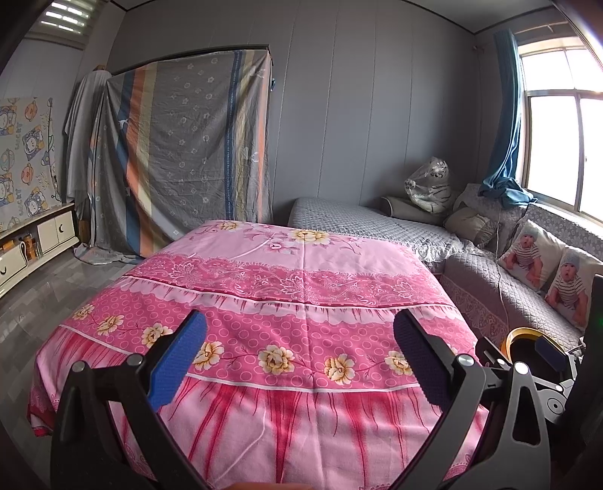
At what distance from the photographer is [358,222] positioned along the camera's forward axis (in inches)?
57.58

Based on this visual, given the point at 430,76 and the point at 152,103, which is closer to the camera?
the point at 152,103

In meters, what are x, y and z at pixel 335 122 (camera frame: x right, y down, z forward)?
(0.303, -1.087, 1.837)

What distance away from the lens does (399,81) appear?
1.671 metres

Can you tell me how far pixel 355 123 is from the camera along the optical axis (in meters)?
1.842

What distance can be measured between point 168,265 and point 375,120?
2.059 meters

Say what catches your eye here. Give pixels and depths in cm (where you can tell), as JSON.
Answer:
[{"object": "desk", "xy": [264, 271], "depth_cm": 48.4}, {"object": "bin", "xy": [522, 334]}]

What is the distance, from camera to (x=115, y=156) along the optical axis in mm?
1320

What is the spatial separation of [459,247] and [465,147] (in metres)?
1.438

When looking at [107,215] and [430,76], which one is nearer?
[107,215]

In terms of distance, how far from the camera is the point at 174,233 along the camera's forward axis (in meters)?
1.570

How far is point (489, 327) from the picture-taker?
73.0cm

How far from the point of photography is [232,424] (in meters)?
0.167

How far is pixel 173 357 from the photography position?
74 mm

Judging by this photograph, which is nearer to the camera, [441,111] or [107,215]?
[107,215]

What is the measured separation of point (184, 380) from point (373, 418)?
8.43 inches

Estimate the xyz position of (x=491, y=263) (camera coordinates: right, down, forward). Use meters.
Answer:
(1.158, 0.112, 1.060)

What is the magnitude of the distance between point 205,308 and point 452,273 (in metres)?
1.257
